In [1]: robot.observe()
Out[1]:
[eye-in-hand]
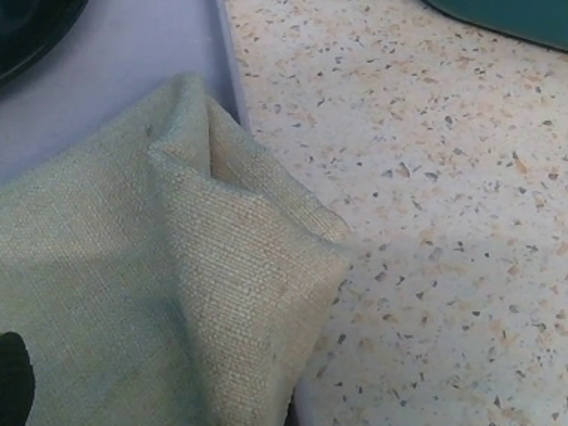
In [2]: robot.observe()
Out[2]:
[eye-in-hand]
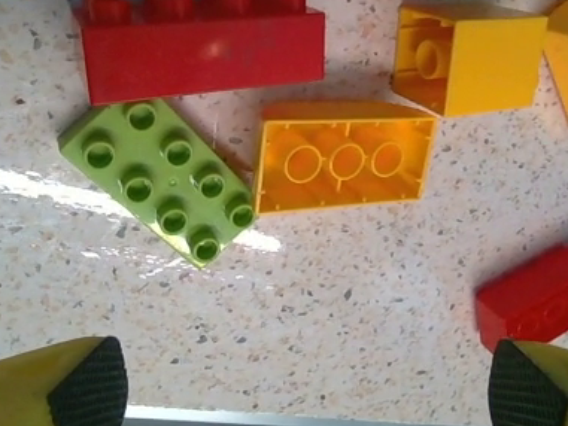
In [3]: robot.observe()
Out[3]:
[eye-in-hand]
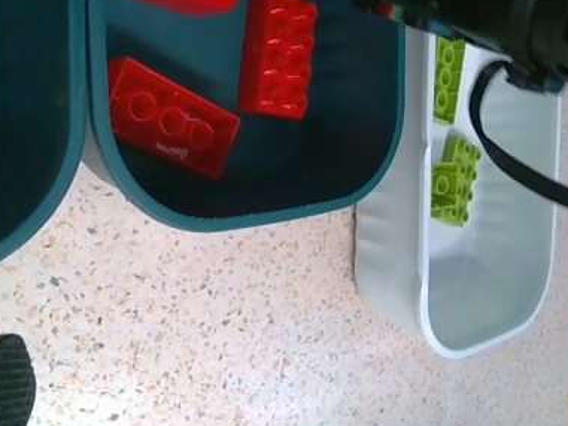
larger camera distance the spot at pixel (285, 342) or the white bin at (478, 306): The white bin at (478, 306).
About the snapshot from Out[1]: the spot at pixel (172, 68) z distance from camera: 21 cm.
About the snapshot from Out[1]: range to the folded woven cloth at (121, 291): 14 cm.
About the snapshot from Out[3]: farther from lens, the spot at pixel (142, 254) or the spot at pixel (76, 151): The spot at pixel (142, 254).
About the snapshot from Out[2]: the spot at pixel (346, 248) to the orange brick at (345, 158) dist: 5 cm.
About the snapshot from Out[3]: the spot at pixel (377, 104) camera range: 30 cm.
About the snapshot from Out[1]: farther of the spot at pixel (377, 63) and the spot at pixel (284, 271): The spot at pixel (377, 63).
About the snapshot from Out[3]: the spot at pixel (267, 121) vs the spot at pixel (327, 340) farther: The spot at pixel (327, 340).
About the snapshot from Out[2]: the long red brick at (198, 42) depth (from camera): 14 cm.
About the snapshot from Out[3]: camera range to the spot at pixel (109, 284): 27 cm.
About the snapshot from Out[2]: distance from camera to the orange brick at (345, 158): 19 cm.
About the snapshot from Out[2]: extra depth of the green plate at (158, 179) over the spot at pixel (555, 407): 10 cm.
